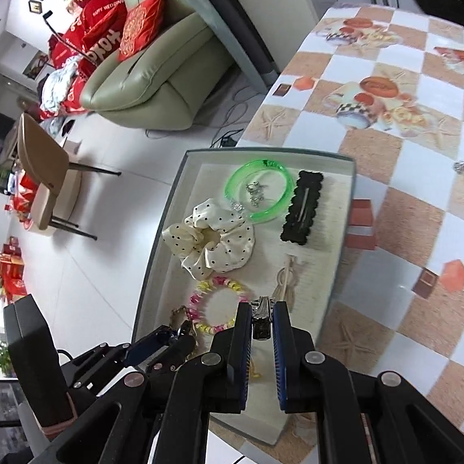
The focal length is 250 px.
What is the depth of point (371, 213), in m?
0.23
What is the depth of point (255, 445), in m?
0.22
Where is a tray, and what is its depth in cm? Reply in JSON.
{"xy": [204, 172], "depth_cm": 32.1}
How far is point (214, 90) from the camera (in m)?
1.18
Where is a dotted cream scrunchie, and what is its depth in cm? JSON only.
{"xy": [215, 239], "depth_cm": 27.4}
